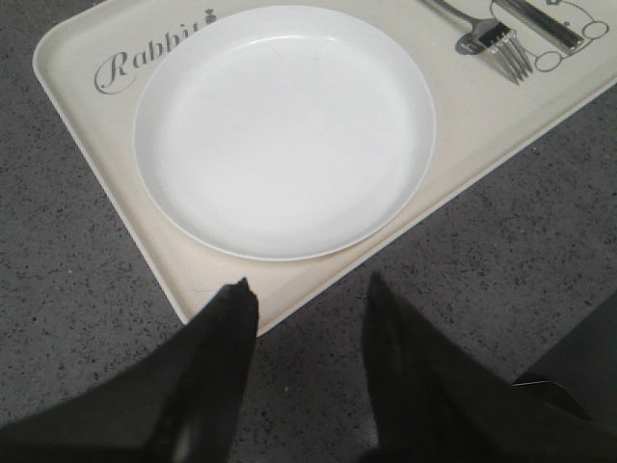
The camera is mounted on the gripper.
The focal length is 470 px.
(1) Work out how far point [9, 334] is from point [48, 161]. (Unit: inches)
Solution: I'd say 4.3 inches.
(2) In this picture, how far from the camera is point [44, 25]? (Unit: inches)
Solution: Looks like 14.2 inches.
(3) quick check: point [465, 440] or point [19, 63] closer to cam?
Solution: Point [465, 440] is nearer the lens.
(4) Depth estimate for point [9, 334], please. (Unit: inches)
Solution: Looks like 10.4 inches.
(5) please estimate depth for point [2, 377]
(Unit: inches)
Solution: About 10.0 inches.
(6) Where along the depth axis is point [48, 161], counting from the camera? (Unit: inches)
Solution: 12.2 inches, roughly.
